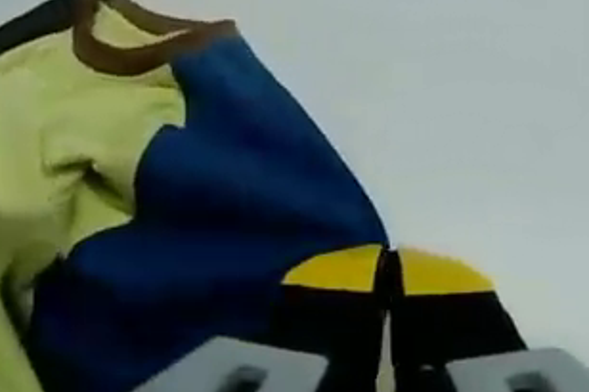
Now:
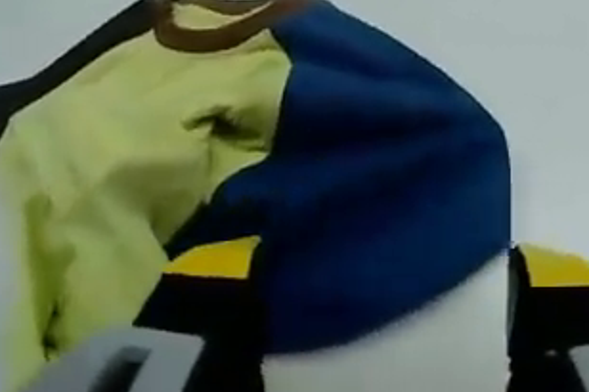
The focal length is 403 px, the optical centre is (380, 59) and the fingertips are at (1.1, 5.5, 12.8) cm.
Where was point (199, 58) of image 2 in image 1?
[103, 78]
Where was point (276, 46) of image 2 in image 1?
[175, 86]
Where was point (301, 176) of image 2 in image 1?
[151, 259]
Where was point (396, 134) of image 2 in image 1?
[261, 230]
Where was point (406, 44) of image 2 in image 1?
[309, 115]
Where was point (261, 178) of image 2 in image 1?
[113, 249]
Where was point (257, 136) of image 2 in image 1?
[120, 198]
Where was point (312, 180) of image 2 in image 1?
[158, 270]
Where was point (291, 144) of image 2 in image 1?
[152, 216]
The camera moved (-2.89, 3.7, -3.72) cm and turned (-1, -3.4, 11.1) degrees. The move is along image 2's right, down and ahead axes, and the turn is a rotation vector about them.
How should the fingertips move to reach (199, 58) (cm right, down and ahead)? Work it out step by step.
Same point in image 1: (103, 78)
Lens distortion: too large to triangulate
Depth ~ 23.7 cm
Right of the camera ~ -11.5 cm
Down from the camera ~ -0.1 cm
Offset = (right, down, depth) - fingertips = (-11.5, -0.1, 23.7) - (1.1, 5.5, 12.8) = (-12.6, -5.6, 10.9) cm
Between the fingers? no
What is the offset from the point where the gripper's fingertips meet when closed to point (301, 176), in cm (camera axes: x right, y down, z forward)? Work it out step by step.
Same point in image 1: (151, 259)
Lens distortion: too large to triangulate
Depth ~ 15.6 cm
Right of the camera ~ -3.2 cm
Down from the camera ~ 4.7 cm
Offset = (right, down, depth) - fingertips = (-3.2, 4.7, 15.6) - (1.1, 5.5, 12.8) = (-4.3, -0.8, 2.8) cm
Between the fingers? no
